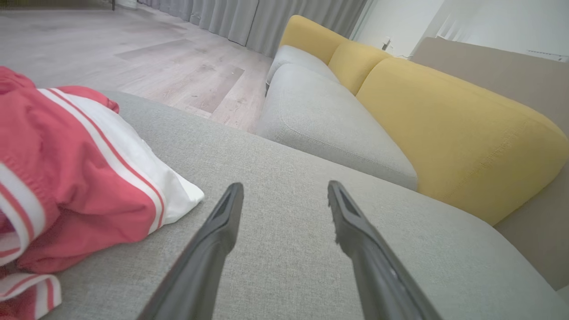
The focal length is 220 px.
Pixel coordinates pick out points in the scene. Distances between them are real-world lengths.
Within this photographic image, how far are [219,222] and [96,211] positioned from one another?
13.2 centimetres

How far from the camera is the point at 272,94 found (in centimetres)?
98.8

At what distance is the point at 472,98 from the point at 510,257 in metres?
0.555

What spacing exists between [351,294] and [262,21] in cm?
383.1

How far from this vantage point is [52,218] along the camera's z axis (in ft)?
0.420

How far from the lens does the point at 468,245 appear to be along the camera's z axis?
409mm

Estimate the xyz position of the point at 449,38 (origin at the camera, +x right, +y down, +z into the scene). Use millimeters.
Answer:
(1230, -978, 1554)

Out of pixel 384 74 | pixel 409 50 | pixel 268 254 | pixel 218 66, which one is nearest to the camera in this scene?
pixel 268 254

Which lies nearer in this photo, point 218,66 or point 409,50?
point 409,50

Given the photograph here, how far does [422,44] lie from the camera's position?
1588 mm

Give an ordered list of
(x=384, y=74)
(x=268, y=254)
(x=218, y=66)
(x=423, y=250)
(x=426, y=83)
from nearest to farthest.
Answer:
(x=268, y=254) → (x=423, y=250) → (x=426, y=83) → (x=384, y=74) → (x=218, y=66)

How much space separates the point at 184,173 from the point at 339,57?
2448 mm

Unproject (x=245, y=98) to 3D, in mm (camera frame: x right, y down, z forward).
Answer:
(-292, -542, 1643)

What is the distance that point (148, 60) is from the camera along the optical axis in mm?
1473

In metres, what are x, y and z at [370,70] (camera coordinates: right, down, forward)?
(0.642, -0.735, 1.601)

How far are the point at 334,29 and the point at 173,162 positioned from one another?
381.0 cm

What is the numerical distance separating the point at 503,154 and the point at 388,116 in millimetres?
593

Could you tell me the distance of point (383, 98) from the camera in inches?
49.24

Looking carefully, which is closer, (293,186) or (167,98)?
(293,186)

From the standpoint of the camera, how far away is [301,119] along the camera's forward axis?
690 mm

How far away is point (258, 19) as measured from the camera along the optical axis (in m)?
3.200

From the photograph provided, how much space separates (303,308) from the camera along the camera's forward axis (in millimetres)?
197

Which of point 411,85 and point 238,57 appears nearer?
point 411,85
